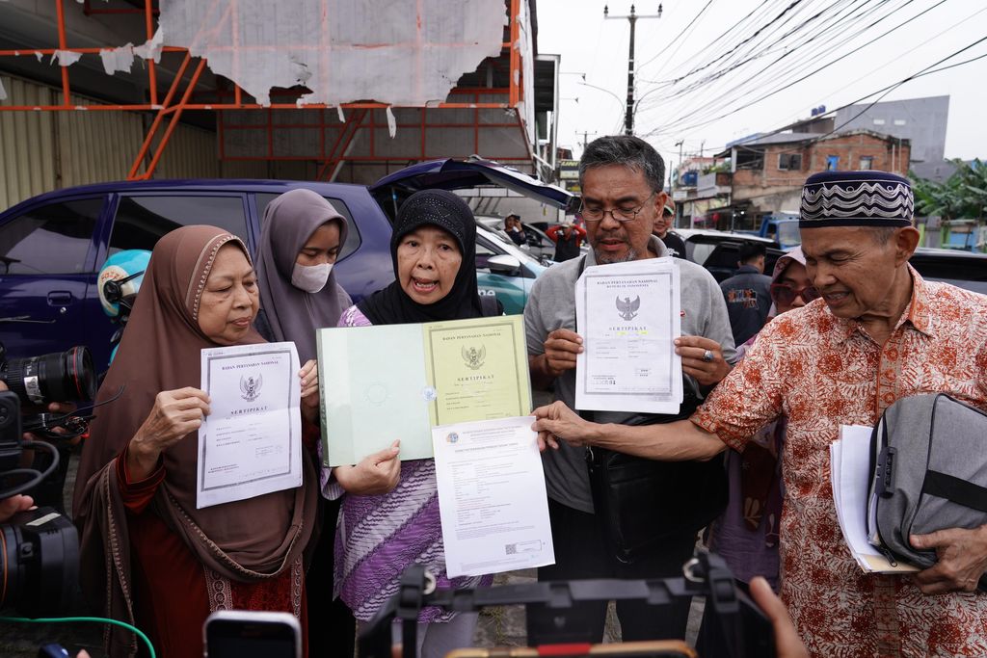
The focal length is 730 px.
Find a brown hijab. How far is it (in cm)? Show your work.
Position in the image: (118, 421)
Endpoints: (159, 241), (203, 564)
Apparent span = √((203 - 159)² + (564 - 241)²) = 326 px
True span ≈ 62.2 cm
Distance = focal length × true span / apparent span = 730 × 62.2 / 326 = 139.3 cm
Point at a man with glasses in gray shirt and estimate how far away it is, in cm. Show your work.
Position in the image: (551, 368)
Endpoints: (600, 641), (630, 139)
Apparent span = √((630 - 600)² + (641 - 139)²) = 503 px
True span ≈ 108.2 cm
Distance = focal length × true span / apparent span = 730 × 108.2 / 503 = 157.0 cm
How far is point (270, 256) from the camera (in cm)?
181.9
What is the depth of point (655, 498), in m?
1.503
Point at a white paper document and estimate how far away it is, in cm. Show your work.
Position in the image: (249, 423)
Endpoints: (239, 498), (260, 344)
Apparent span = √((260 - 239)² + (498 - 344)²) = 155 px
True span ≈ 28.9 cm
Distance = focal length × true span / apparent span = 730 × 28.9 / 155 = 136.1 cm
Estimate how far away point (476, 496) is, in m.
1.305
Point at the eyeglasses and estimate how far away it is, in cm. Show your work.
Position in the image: (613, 212)
Endpoints: (576, 217), (653, 197)
Apparent span = √((653 - 576)² + (217 - 197)²) = 80 px
True span ≈ 16.9 cm
Distance = focal length × true span / apparent span = 730 × 16.9 / 80 = 154.2 cm
